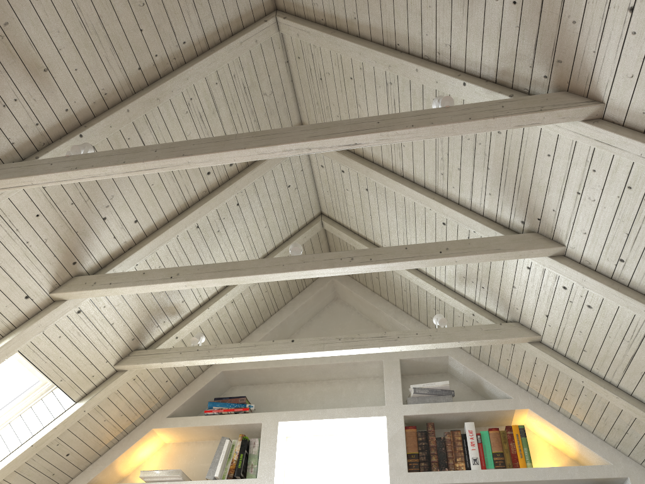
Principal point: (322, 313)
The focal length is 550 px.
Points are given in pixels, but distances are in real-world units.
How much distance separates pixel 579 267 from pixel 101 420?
8.09 feet

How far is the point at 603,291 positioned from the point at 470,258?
49 centimetres

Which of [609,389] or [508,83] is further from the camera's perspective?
[609,389]

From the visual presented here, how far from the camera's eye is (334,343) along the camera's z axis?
2.71 meters

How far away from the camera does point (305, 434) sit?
323 centimetres

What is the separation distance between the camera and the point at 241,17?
90.5 inches

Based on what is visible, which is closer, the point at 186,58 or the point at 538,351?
the point at 186,58

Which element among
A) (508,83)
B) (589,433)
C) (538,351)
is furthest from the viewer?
(589,433)

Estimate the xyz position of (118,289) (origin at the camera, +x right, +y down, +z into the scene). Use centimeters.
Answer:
(-86, -10, 234)

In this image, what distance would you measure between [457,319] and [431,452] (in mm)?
724

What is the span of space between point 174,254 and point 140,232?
24cm

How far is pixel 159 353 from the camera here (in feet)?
9.34

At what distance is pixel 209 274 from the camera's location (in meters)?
2.29

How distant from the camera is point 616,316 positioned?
2121 mm

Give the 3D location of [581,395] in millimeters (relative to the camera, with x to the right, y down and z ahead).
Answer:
(1230, 387, 2635)

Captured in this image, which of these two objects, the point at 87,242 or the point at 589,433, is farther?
the point at 589,433

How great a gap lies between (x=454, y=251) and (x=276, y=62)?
48.3 inches

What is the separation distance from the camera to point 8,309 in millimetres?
2282

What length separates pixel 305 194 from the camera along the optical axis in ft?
10.3

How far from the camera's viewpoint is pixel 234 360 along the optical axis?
278cm

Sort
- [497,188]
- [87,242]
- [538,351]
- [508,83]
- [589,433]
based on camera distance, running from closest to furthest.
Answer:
1. [508,83]
2. [497,188]
3. [87,242]
4. [538,351]
5. [589,433]

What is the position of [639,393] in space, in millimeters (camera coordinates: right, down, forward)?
(1328, 333, 2319)

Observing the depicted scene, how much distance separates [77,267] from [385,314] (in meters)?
1.80
